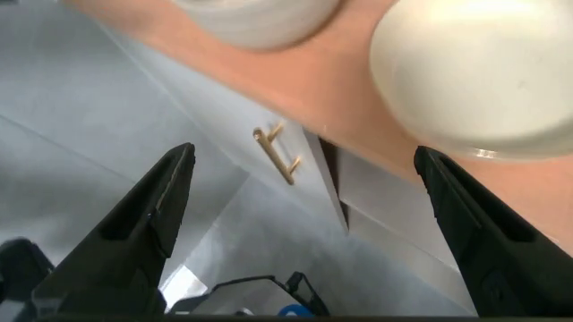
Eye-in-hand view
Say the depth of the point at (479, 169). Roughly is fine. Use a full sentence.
The picture puts the point at (479, 169) at a depth of 18 centimetres.
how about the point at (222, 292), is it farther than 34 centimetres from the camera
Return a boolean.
true
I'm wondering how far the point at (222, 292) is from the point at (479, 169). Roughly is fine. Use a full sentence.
A straight line from the point at (479, 169) to the point at (222, 292) would be 73 centimetres long.
